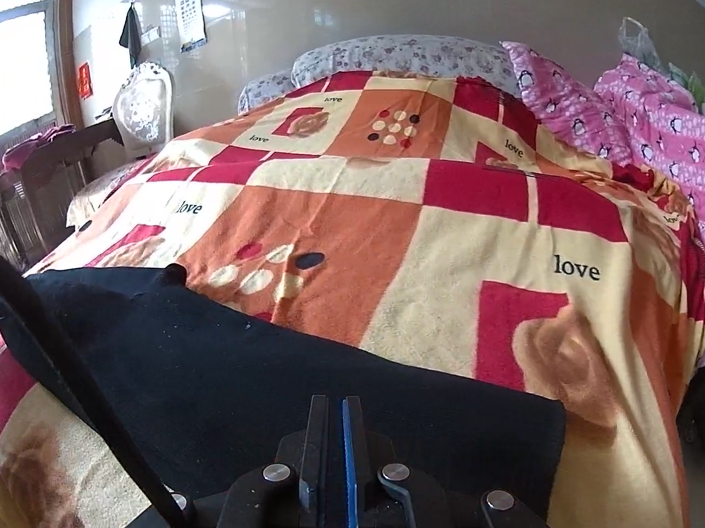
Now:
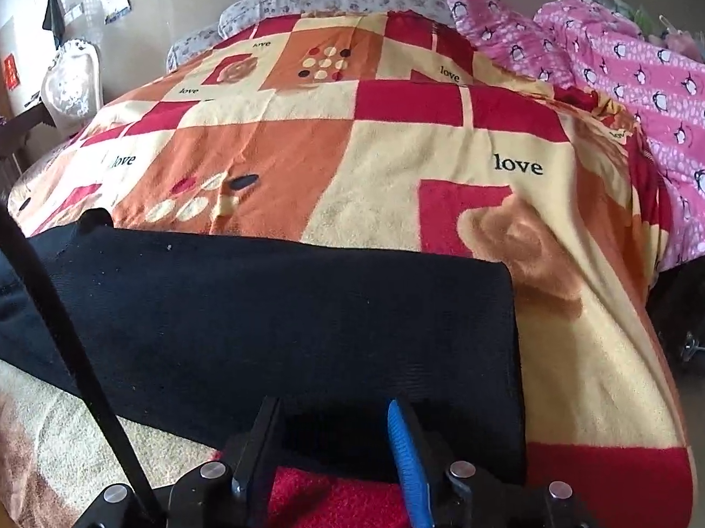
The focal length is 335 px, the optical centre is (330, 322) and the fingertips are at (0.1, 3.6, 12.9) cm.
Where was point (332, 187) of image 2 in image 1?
[397, 282]
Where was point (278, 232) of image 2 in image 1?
[340, 331]
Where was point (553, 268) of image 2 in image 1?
[596, 393]
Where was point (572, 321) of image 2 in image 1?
[603, 450]
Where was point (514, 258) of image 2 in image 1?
[561, 380]
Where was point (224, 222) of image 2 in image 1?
[288, 305]
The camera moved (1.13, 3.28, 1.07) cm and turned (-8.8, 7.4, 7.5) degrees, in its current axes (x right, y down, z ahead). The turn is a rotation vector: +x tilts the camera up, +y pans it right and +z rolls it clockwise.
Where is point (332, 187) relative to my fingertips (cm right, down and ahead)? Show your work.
In image 1: (397, 282)
Lens distortion: too large to triangulate
Estimated depth ≈ 27.6 cm
Right of the camera ≈ 0.2 cm
Down from the camera ≈ -11.8 cm
From the fingertips = (right, down, depth) - fingertips = (0.2, -11.8, 27.6) - (0.1, 3.6, 12.9) = (0.1, -15.4, 14.7) cm
Between the fingers? no
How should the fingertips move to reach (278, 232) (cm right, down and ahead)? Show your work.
In image 1: (340, 331)
Lens distortion: small
Corrected for the turn = (340, 331) rotated by (8.8, -7.4, -7.5) degrees = (294, 281)
Parallax in y = 281 - 232 = 49 px
Pixels from centre = 281 - 322 = -41 px
Depth = (focal length * move down - pixels from centre * move ahead) / parallax = (335 * 3.28 - (-41) * 1.07) / 49 = (1098.8 - (-43.87)) / 49 = 1142.67 / 49 = 23.3 cm
Right of the camera ≈ -3.8 cm
Down from the camera ≈ -6.4 cm
From the fingertips = (right, down, depth) - fingertips = (-3.8, -6.4, 23.3) - (0.1, 3.6, 12.9) = (-3.9, -10.0, 10.4) cm
Between the fingers? no
